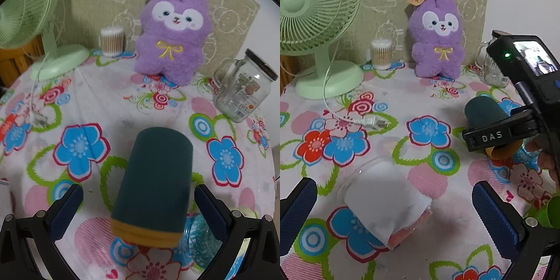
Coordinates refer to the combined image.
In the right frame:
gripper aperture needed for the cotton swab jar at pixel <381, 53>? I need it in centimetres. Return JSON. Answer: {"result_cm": 5.4}
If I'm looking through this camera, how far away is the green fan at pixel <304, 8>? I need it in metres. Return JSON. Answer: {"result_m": 0.220}
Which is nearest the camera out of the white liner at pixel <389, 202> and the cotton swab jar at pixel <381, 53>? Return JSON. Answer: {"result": "white liner"}
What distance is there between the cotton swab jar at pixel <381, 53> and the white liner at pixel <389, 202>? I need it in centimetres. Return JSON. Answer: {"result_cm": 38.7}
